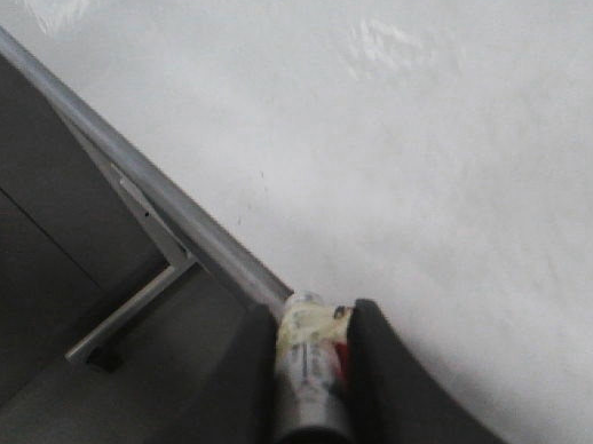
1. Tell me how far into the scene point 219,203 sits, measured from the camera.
The depth is 31.3 cm.
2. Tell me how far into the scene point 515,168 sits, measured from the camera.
The depth is 20.1 cm.
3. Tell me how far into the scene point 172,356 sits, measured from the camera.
The depth is 126.5 cm.
